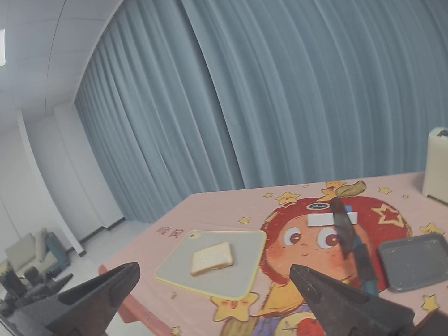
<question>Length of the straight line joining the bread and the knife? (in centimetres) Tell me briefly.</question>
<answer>The bread and the knife sit about 28.6 cm from each other.</answer>
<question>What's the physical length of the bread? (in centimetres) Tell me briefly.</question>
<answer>The actual length of the bread is close to 9.9 cm.</answer>
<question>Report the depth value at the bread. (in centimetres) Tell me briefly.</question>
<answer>The distance from the camera to the bread is 35.5 cm.</answer>
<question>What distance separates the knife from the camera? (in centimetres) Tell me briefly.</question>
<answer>The z-distance from the camera to the knife is 21.1 cm.</answer>
